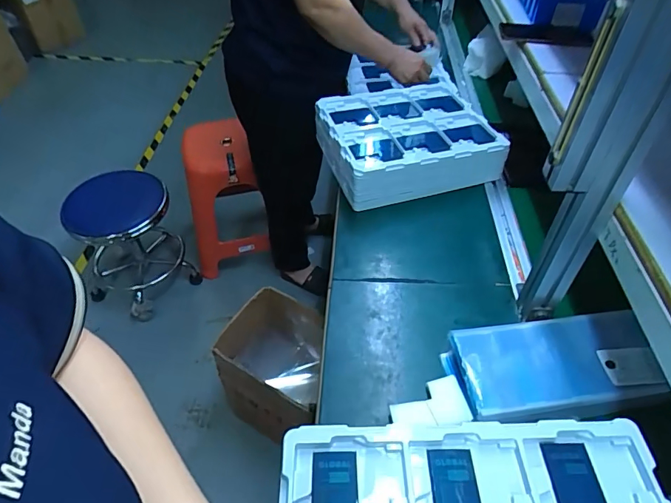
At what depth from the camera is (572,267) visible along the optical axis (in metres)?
0.584

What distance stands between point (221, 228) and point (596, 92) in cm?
161.5

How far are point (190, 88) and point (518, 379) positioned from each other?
2619 millimetres

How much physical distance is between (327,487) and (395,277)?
0.403 metres

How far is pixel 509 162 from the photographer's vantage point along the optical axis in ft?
3.046

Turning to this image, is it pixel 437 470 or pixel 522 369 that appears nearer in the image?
pixel 437 470

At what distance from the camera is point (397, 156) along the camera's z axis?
0.843m

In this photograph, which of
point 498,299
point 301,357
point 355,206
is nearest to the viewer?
point 498,299

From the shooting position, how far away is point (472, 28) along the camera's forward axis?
1479 mm

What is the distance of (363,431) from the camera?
1.334ft

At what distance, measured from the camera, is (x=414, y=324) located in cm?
67.1

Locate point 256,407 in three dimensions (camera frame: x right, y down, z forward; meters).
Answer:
(-0.200, 0.397, 1.120)

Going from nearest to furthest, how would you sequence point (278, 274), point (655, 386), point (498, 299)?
1. point (655, 386)
2. point (498, 299)
3. point (278, 274)

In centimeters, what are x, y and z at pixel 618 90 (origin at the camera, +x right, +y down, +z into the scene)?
(26.4, -15.0, 41.1)

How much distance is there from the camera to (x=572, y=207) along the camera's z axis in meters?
0.517

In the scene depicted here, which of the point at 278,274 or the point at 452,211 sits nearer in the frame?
the point at 452,211

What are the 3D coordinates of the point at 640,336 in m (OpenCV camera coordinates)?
(0.413, 0.115, 0.598)

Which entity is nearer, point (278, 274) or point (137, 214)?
point (137, 214)

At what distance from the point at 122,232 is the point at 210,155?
0.358 metres

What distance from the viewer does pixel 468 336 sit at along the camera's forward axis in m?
0.606

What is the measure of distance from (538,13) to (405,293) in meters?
0.630

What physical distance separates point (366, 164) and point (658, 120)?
1.529 feet

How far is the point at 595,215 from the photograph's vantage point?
0.515 meters
